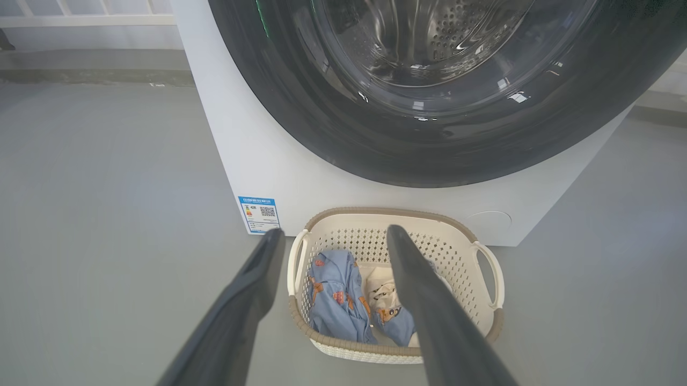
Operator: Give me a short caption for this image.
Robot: A gripper over a laundry basket in front of a front-loading washing machine.
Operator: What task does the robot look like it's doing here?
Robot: It looks like a laundry task, with the gripper positioned over a basket of clothes by the washer.
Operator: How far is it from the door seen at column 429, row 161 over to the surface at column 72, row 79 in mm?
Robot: 1315 mm
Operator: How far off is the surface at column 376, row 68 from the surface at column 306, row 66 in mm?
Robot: 100 mm
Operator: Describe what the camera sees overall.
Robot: A white front-loading washing machine with a dark round door stands on a grey floor. In front of it is a cream basket with handles, holding some blue and light-coloured clothes. Two dark gripper fingers reach in from the bottom of the view.
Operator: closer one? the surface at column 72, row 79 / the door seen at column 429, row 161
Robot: the door seen at column 429, row 161
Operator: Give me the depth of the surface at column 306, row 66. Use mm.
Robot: 295 mm
